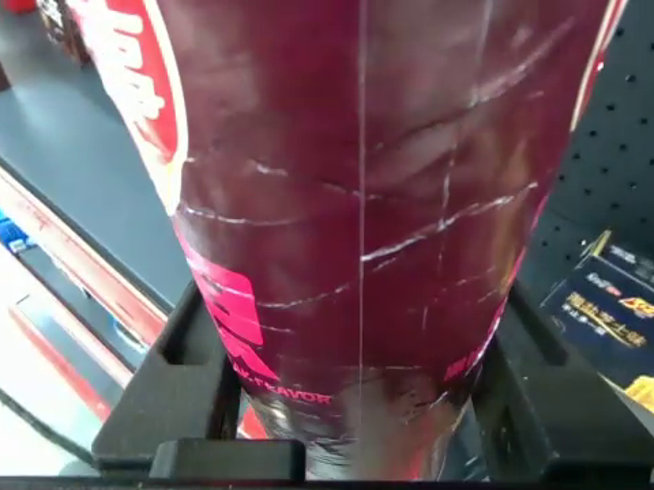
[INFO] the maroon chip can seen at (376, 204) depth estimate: 5 centimetres
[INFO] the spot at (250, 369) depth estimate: 8 centimetres
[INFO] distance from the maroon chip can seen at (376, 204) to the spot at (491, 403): 6 centimetres
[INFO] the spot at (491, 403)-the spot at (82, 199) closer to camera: The spot at (491, 403)
